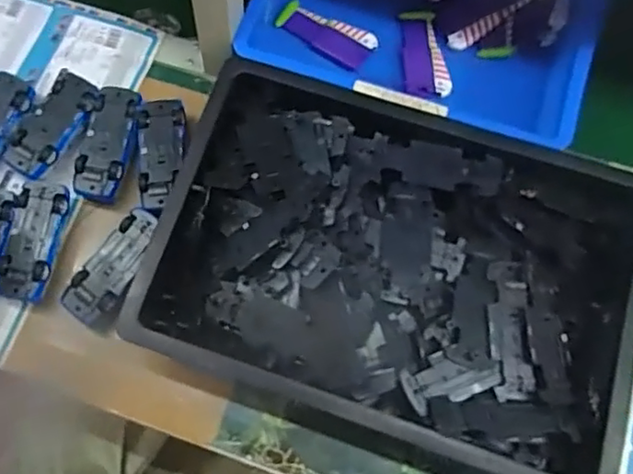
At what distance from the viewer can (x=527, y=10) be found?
763 millimetres

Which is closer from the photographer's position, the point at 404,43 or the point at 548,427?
the point at 548,427

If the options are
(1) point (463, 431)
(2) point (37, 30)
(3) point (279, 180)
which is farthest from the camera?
(2) point (37, 30)

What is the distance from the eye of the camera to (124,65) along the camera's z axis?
729mm

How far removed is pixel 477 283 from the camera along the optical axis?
617 millimetres

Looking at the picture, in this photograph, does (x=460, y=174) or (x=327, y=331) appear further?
(x=460, y=174)

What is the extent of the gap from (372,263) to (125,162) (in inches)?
11.31

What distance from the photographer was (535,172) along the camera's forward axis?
64.6 cm

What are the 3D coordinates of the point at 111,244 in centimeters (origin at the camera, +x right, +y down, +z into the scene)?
(-21.5, 0.8, 62.3)

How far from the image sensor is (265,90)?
0.641 metres

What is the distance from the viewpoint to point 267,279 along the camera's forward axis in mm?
579

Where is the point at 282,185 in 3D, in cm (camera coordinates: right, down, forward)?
(-3.6, -5.2, 61.2)

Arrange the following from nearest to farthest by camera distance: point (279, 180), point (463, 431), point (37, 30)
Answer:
point (463, 431), point (279, 180), point (37, 30)

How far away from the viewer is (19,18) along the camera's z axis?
0.735m

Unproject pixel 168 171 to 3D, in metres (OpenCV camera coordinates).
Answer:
(-0.162, -0.071, 0.652)

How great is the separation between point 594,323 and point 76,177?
1.776 ft

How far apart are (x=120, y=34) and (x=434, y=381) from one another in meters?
0.543

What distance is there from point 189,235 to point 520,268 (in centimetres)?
32.1

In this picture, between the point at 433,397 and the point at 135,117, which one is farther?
the point at 135,117

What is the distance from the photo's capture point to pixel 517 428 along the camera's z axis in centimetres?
56.6

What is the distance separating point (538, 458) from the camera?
0.570 meters

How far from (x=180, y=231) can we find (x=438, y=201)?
0.877 feet

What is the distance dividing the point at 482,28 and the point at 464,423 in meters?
0.469
